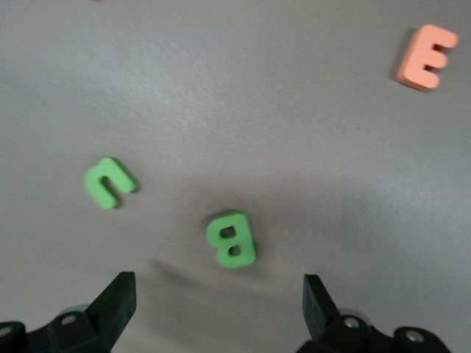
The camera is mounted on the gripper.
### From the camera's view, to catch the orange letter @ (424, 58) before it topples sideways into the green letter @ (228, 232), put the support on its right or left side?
Left

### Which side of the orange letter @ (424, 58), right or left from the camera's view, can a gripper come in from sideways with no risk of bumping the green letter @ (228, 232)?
Right

